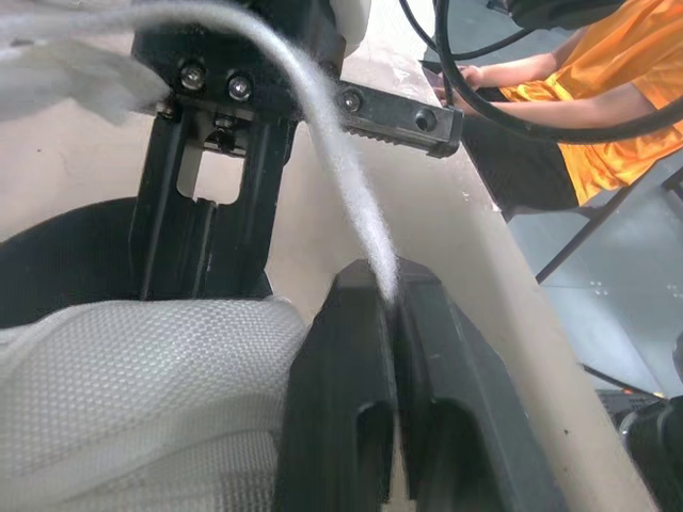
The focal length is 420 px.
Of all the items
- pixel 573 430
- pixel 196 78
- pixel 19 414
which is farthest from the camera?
pixel 573 430

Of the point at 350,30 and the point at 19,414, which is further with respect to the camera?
the point at 350,30

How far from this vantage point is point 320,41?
10.1cm

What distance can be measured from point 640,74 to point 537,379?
903 mm

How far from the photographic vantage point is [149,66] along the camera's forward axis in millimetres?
93

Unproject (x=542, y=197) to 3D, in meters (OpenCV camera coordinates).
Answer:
(0.420, -0.119, 0.894)

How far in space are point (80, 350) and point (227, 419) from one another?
2.8cm

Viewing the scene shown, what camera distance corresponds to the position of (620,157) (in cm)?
87.4

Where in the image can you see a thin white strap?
(352, 202)

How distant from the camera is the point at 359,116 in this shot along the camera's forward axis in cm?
10.6

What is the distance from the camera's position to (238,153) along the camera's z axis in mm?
118

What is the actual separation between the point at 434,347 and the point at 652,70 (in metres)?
0.99

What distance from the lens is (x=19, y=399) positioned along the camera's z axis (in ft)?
0.21

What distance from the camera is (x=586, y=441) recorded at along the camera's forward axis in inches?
6.46

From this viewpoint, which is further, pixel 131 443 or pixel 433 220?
pixel 433 220

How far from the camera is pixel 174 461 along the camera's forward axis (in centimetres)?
6.6

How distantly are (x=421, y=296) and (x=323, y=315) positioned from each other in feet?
0.06

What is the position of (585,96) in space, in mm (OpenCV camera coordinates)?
(505, -330, 881)
